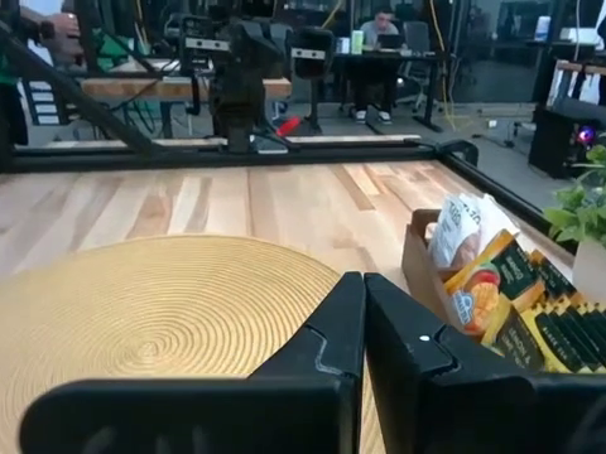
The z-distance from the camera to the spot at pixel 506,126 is 463 centimetres.
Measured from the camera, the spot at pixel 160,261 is 43 centimetres away.
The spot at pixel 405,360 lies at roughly 7 centimetres from the camera.
